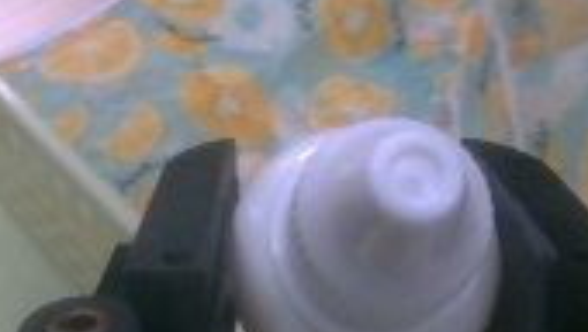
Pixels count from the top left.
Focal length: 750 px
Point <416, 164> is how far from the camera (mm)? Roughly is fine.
71 mm
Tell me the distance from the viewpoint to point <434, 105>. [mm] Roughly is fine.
363 mm
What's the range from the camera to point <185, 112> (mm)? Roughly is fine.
324 mm
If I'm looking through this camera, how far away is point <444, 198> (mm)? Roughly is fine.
70 mm
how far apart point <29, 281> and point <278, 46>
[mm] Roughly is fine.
163 mm
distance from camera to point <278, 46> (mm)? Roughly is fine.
370 mm
